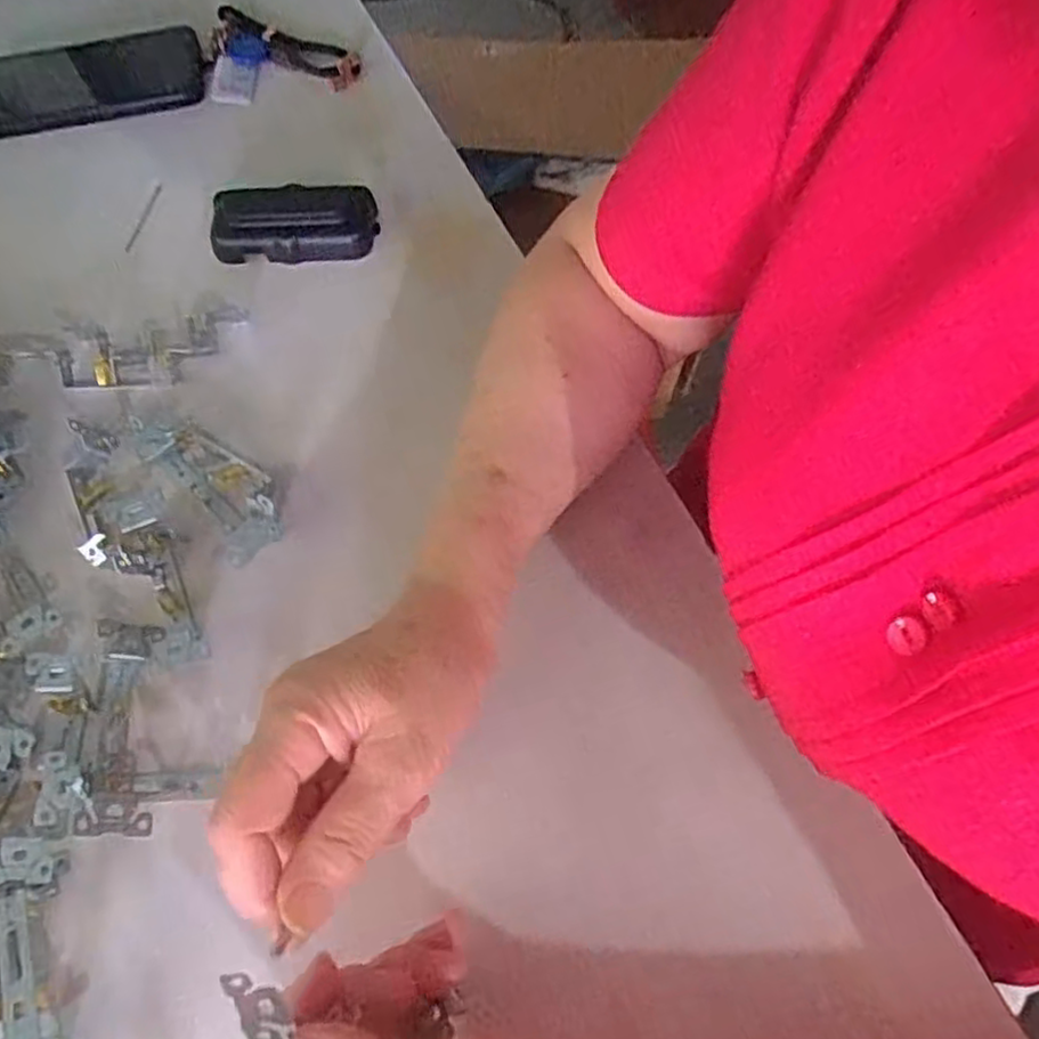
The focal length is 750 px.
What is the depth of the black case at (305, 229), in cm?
50.2
